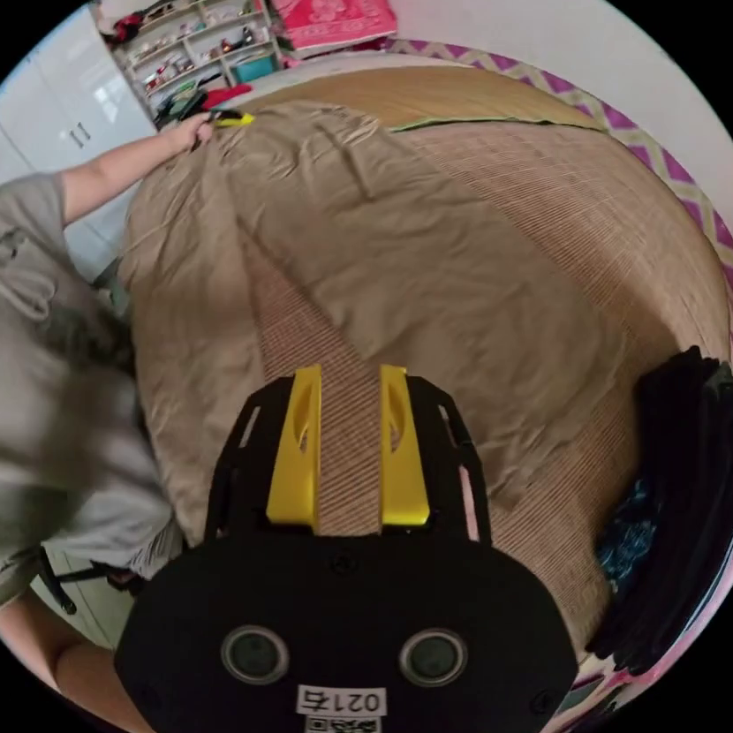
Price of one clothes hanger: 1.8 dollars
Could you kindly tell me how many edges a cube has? A cube has 12 edges.
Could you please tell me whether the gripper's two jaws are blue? No, the gripper's two jaws are yellow.
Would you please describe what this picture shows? A wide-angle view from a black and yellow gripper shows a pair of brown pants spread out on a woven mat, with a person in grey clothing on the left holding another tool near the waist of the pants.
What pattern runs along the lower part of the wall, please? A purple and cream zigzag pattern
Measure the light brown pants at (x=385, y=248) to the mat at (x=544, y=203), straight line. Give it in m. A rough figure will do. 0.44 meters
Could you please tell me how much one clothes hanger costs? One clothes hanger costs 1.8 dollars.
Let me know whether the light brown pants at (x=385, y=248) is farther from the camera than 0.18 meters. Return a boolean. true
